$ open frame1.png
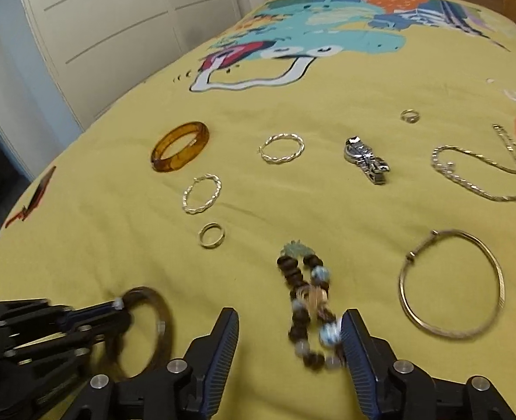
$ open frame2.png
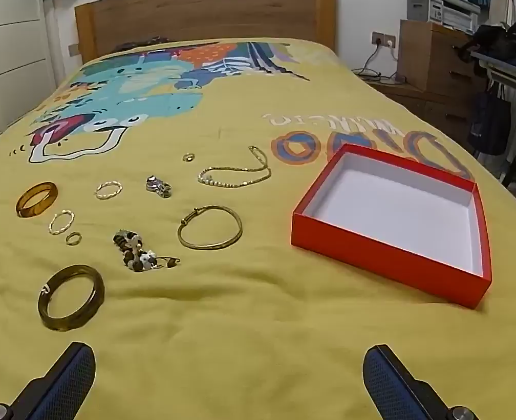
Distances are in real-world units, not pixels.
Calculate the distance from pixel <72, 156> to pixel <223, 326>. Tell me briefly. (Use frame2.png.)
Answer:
About 47.4 cm apart.
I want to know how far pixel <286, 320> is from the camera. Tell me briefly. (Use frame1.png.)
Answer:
13.6 cm or so.
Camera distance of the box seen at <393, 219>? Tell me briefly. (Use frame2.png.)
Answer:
Estimated at 35.2 cm.
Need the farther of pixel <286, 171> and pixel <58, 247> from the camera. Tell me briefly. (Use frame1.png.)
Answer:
That would be pixel <58, 247>.
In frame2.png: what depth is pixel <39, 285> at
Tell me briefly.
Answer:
Its depth is about 26.5 cm.
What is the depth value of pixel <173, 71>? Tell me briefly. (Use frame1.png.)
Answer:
Somewhere near 67.2 cm.
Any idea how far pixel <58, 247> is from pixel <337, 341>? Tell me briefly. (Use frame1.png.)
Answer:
~33.2 cm
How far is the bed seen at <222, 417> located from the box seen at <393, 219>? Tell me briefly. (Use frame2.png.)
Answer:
28.7 cm or so.
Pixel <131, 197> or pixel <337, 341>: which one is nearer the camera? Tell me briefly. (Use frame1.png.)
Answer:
The closer one is pixel <337, 341>.
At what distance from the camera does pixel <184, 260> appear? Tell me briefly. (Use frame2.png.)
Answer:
Around 29.3 cm.
